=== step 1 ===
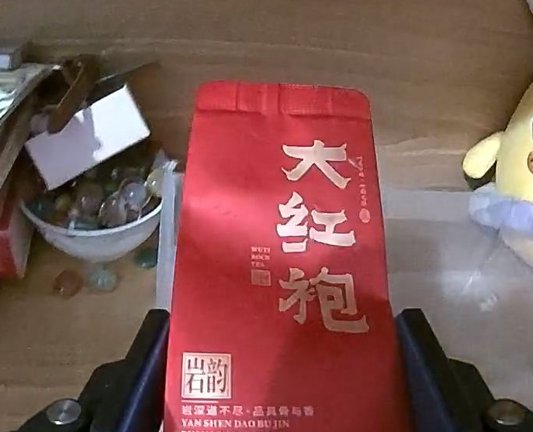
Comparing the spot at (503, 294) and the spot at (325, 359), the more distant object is the spot at (503, 294).
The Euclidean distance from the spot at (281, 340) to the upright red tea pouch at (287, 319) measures 0.6 cm.
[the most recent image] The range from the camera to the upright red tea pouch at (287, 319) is 10.6 cm.
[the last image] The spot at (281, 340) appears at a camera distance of 10.2 cm.
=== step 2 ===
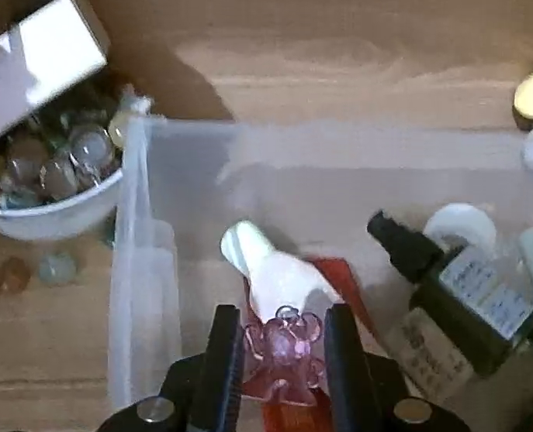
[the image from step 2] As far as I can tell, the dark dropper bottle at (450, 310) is 18.9 cm from the camera.
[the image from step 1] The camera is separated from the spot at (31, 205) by 27.1 cm.
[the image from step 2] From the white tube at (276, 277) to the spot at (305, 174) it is 4.8 cm.
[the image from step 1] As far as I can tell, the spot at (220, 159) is 12.9 cm from the camera.
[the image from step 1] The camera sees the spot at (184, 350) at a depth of 9.9 cm.
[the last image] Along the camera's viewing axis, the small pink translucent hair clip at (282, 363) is 12.7 cm out.
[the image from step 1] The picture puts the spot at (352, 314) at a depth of 10.9 cm.
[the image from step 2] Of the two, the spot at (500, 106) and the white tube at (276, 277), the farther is the spot at (500, 106).
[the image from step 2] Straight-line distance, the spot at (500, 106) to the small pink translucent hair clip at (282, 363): 31.2 cm.
